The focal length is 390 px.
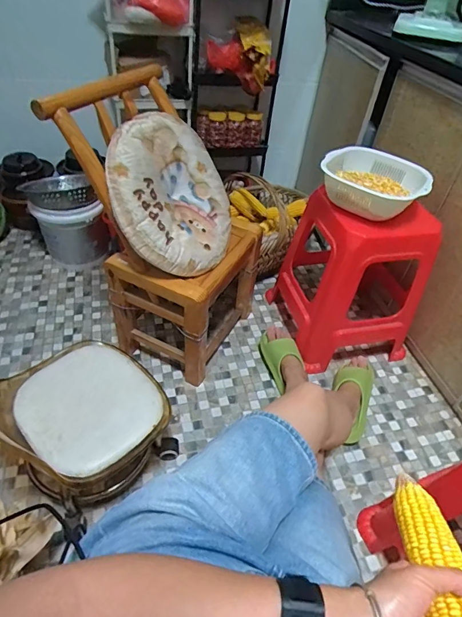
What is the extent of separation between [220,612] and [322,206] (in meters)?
1.01

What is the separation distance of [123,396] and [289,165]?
1.53m

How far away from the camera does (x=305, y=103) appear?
70.14 inches

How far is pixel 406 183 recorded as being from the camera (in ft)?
3.46

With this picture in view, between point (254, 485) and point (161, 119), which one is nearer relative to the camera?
point (254, 485)

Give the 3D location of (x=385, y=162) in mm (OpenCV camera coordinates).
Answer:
(434, -411, 1085)

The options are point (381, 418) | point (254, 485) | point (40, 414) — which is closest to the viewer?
point (254, 485)

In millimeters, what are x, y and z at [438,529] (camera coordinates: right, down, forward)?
(206, 218, 381)

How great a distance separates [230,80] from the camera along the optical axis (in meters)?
1.49

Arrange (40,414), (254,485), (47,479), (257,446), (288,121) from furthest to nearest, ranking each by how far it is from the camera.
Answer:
(288,121) > (47,479) > (40,414) > (257,446) > (254,485)

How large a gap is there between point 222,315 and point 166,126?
67.7 centimetres

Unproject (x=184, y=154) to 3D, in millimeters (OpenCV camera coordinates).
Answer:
(-117, -393, 983)

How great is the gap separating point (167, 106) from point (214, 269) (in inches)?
17.54

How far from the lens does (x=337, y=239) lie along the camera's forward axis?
103.1 cm

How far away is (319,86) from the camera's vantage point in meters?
1.74

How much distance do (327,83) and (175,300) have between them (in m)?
1.38

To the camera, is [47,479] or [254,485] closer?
[254,485]

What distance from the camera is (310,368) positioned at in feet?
4.05

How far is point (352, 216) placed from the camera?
1025 mm

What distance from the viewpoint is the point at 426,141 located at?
1.13 meters

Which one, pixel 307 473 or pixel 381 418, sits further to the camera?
pixel 381 418

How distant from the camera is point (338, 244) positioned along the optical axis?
103.0 cm

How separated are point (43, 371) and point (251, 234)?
2.151ft
